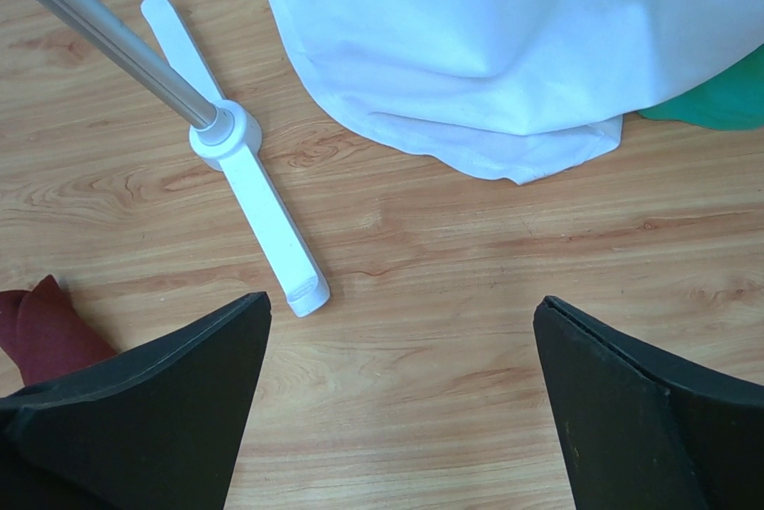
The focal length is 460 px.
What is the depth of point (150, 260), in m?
0.406
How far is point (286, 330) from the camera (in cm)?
36.3
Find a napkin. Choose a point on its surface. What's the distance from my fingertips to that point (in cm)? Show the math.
Where the fingertips would meet: at (399, 306), depth ≈ 14.9 cm
Napkin: at (44, 329), depth ≈ 38.9 cm
Ahead = object depth - fingertip depth = 38.9 - 14.9 = 24.0 cm
Right of the fingertips ≈ -30.6 cm
Down from the fingertips ≈ 4.9 cm
Distance = √(ahead² + right² + down²) = √(24.0² + (-30.6)² + 4.9²) = 39.2 cm
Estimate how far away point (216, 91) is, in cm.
41.5
